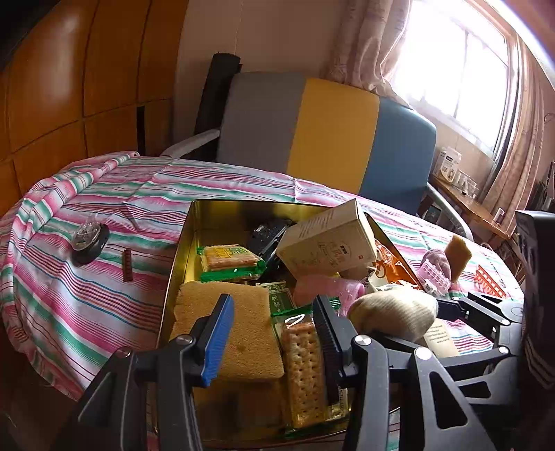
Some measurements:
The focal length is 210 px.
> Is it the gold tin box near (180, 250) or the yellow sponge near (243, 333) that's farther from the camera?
the gold tin box
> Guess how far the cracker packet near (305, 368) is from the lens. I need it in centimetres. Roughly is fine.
13 centimeters
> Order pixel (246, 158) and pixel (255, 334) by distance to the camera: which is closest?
pixel (255, 334)
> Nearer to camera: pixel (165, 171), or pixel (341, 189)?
pixel (165, 171)
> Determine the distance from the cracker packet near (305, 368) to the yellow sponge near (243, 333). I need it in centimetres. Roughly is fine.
5 centimeters
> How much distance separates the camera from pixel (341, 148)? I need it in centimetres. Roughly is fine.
90 centimeters
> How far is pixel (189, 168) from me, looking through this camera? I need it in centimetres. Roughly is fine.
48 centimeters
